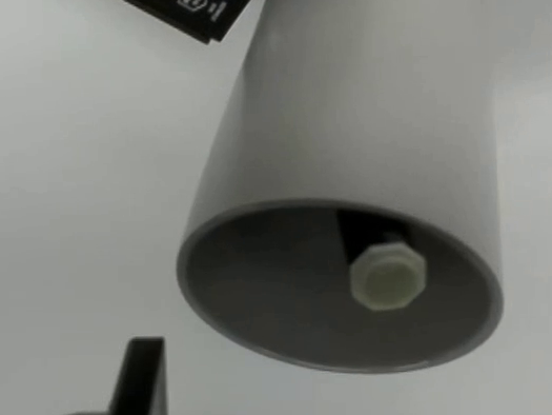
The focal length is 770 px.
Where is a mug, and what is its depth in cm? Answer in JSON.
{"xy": [370, 95], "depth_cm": 18.4}
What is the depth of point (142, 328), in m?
0.52
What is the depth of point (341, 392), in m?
0.55
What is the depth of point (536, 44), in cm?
27.3
